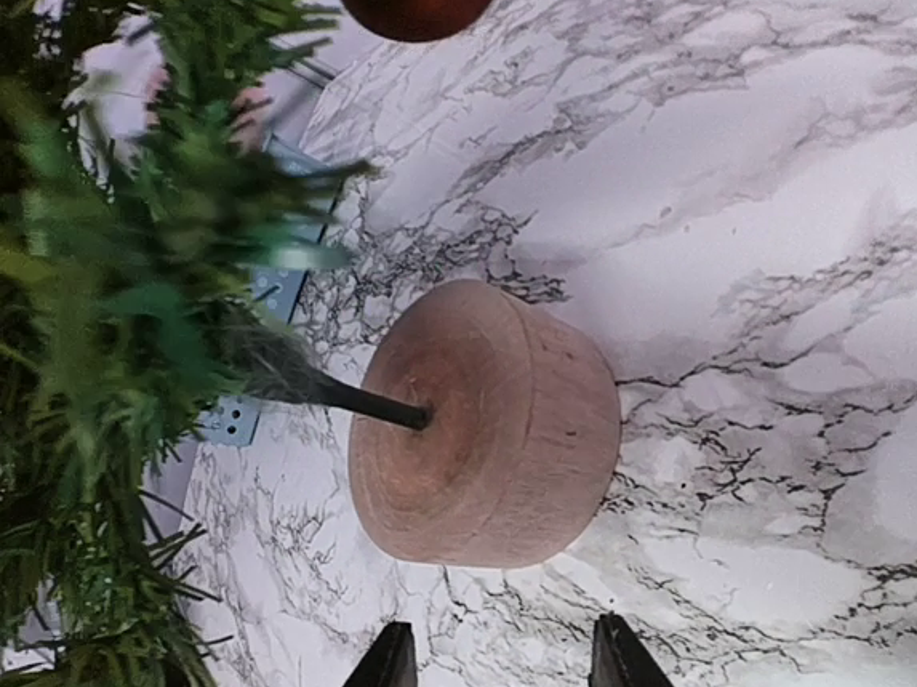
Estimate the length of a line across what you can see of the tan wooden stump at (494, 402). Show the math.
Real size ≈ 9.1 cm
Endpoints: (453, 563), (521, 301)
Apparent size = √((521 - 453)² + (563 - 301)²) = 271 px
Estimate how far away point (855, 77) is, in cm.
15.7
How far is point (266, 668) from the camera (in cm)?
34.8
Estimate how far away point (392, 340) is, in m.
0.23
